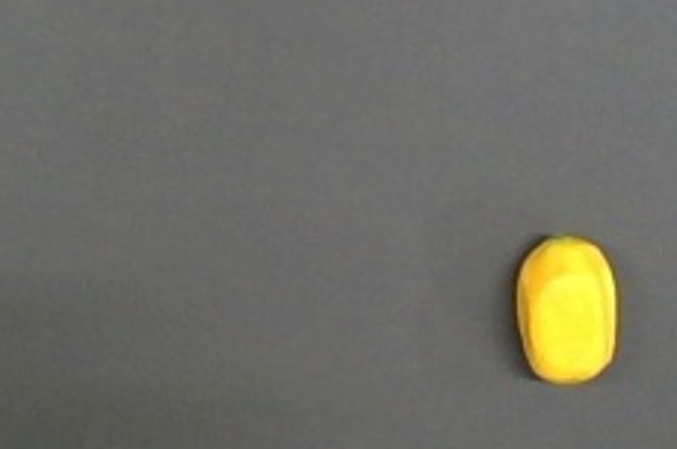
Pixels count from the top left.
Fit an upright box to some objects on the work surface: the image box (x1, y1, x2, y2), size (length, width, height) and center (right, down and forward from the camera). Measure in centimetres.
- yellow object: [517, 236, 618, 384]; [7.4, 5.0, 4.2]; [12.1, 4.3, 61.6] cm

